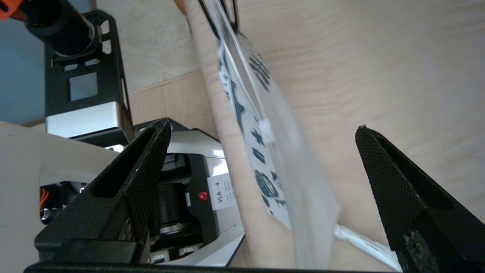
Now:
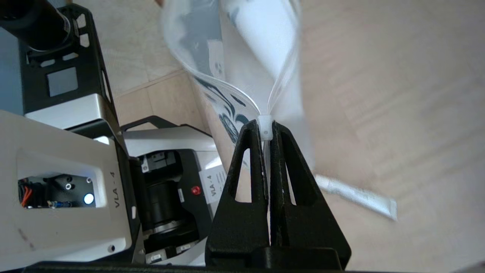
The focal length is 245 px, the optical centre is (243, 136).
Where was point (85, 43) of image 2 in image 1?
[107, 49]
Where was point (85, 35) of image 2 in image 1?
[108, 42]
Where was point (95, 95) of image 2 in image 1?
[113, 103]
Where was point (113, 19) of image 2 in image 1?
[133, 15]
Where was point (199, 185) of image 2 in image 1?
[206, 191]
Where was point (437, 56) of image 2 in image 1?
[461, 107]
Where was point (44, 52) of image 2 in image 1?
[68, 57]
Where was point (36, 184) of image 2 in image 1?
[52, 186]
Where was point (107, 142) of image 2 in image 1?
[121, 151]
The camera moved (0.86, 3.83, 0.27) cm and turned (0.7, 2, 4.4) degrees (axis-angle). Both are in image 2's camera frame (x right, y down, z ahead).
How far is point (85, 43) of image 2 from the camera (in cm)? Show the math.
Match in image 1: (107, 49)
Lens distortion: small
With the camera's turn undone = (107, 49) rotated by (-0.7, -2, -4.4) degrees = (90, 62)
Parallax in y = 62 − 43 = 19 px
Pixels from centre = 62 − 136 = -74 px
Depth = (focal length × move down − pixels from centre × move ahead) ÷ parallax = (245 × 3.83 − (-74) × 0.27) ÷ 19 = (938.35 − (-19.98)) ÷ 19 = 958.33 ÷ 19 = 50.4 cm
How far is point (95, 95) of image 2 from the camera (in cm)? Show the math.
Match in image 1: (113, 103)
Lens distortion: small
With the camera's turn undone = (113, 103) rotated by (-0.7, -2, -4.4) degrees = (100, 116)
Parallax in y = 116 − 95 = 21 px
Pixels from centre = 116 − 136 = -20 px
Depth = (focal length × move down − pixels from centre × move ahead) ÷ parallax = (245 × 3.83 − (-20) × 0.27) ÷ 21 = (938.35 − (-5.4)) ÷ 21 = 943.75 ÷ 21 = 44.9 cm
